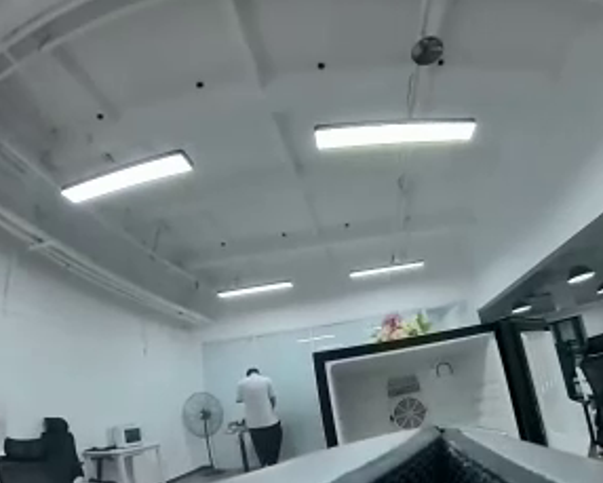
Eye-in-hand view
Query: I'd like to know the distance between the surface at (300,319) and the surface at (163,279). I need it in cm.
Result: Close to 226.3 centimetres.
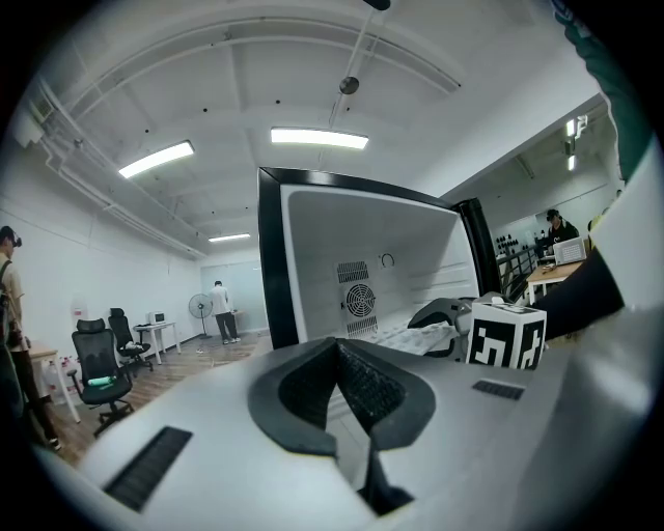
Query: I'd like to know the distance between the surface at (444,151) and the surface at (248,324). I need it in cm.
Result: Close to 591.5 centimetres.
